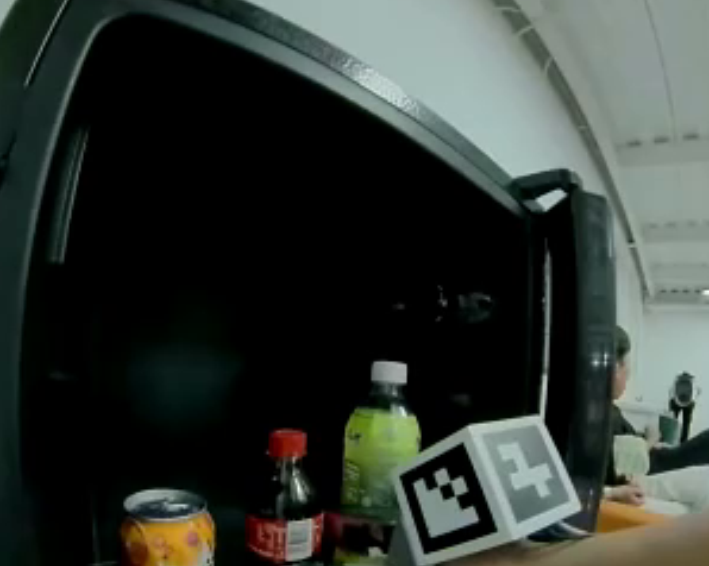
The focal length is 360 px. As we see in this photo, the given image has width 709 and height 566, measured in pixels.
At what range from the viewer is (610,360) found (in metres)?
0.262

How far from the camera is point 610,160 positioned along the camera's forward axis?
2.691 meters

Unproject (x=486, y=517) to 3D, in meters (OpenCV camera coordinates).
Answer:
(0.071, 0.114, 0.151)

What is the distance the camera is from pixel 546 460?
7.07 inches

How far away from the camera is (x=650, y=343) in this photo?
4255 mm

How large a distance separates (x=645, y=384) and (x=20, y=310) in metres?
5.809

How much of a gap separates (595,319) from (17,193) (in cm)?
35.0

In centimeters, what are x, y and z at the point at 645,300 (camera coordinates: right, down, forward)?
(410.8, 0.4, 450.0)

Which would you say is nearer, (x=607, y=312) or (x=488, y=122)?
(x=607, y=312)

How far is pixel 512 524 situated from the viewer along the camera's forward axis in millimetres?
144

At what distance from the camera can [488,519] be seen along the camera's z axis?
150 mm

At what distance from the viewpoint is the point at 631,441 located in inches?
56.45

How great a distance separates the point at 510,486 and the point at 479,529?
1.11 inches

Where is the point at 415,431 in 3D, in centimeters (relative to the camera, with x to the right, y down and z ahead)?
(5.1, 11.8, 27.2)

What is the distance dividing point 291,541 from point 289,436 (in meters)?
0.080

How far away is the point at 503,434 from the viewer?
18.3 centimetres

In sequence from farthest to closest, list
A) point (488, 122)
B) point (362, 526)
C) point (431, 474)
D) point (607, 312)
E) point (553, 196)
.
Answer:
point (488, 122) > point (553, 196) > point (607, 312) > point (362, 526) > point (431, 474)

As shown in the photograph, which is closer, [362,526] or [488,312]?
[362,526]

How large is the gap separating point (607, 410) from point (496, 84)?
1582mm

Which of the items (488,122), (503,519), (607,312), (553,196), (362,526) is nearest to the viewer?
(503,519)

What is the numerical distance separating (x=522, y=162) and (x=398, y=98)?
1572 millimetres

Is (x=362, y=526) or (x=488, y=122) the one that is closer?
(x=362, y=526)

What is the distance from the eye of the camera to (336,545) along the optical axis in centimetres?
23.4
